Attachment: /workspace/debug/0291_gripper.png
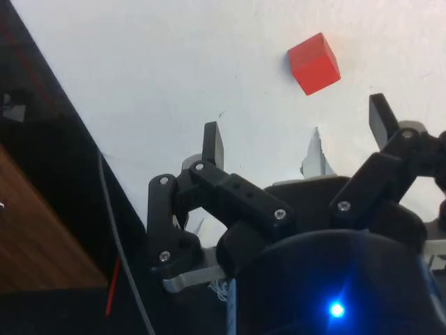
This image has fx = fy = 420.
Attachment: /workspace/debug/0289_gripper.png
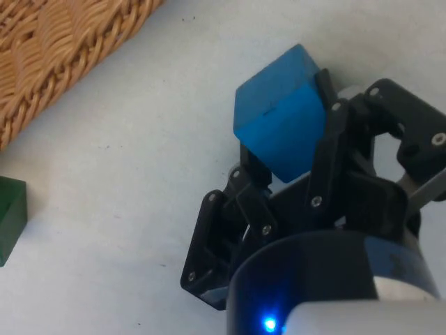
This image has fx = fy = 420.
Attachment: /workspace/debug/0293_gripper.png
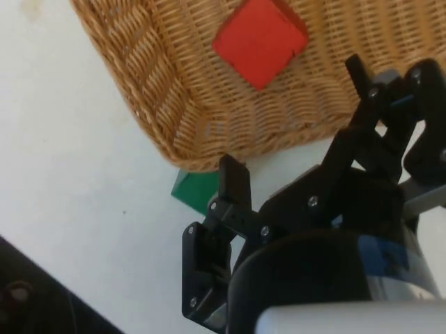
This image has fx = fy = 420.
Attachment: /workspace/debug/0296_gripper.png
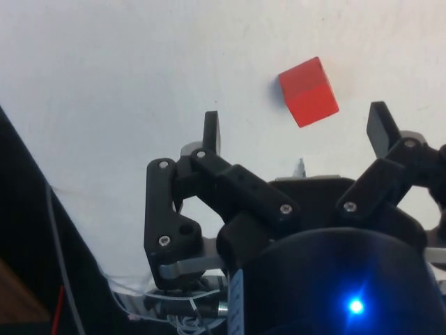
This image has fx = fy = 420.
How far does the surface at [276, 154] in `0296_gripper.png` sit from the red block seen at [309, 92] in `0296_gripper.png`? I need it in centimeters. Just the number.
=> 15.7
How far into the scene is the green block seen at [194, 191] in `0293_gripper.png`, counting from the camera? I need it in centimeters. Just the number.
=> 39.2
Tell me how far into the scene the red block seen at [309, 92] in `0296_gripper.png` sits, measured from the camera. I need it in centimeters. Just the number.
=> 46.0
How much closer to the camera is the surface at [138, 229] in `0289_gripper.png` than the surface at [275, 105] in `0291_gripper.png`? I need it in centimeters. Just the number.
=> 28.8
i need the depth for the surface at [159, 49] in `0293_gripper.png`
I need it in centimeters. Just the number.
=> 35.2
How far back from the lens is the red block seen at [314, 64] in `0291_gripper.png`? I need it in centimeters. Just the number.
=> 53.5
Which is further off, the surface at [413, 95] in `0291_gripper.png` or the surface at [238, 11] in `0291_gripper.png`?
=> surface at [413, 95] in `0291_gripper.png`
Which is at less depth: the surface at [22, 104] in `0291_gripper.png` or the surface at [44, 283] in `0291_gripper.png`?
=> surface at [44, 283] in `0291_gripper.png`
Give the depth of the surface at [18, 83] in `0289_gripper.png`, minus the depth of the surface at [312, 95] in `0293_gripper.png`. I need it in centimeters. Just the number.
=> -12.8
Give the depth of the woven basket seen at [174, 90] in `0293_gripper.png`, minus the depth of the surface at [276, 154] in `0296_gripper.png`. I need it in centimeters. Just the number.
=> -23.6
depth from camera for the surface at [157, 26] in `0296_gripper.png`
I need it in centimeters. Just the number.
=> 44.9
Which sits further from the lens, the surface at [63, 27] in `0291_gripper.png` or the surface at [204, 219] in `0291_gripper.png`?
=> surface at [204, 219] in `0291_gripper.png`
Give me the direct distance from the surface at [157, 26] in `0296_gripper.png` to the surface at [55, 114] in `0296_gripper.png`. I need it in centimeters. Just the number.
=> 18.0
